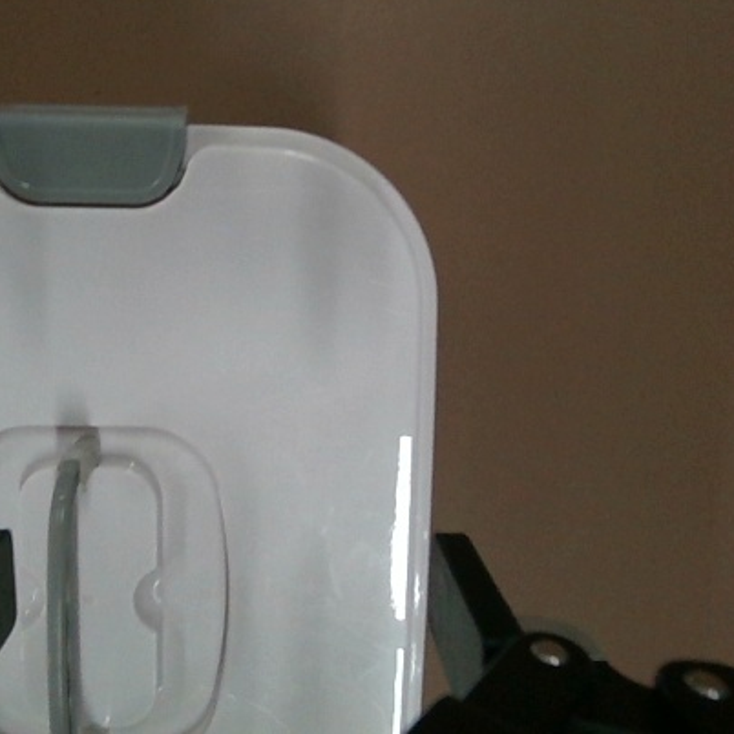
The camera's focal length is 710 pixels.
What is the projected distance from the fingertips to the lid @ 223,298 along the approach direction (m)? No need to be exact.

0.08 meters

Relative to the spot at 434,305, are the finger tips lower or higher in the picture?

lower

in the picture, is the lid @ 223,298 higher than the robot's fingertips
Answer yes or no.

yes

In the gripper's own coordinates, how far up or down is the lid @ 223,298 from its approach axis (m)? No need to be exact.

0.06 meters up

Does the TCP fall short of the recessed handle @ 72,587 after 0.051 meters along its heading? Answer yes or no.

yes

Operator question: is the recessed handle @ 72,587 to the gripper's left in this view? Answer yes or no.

yes

